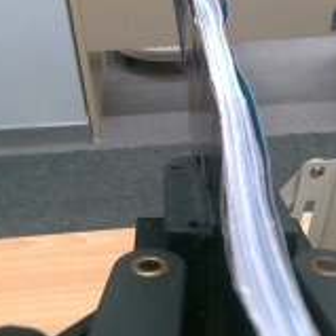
1. how far away is point [284, 32] from the camera in this shot
No need to be exact.
~147cm
2. Tell me the distance from the viewpoint to point [81, 70]. No need to be exact.
~149cm
3. Has point [83, 218] got more than 300cm of space between it and the camera?
No
4. Determine the distance from point [81, 70] to point [151, 130]. No need to be exact.
~35cm
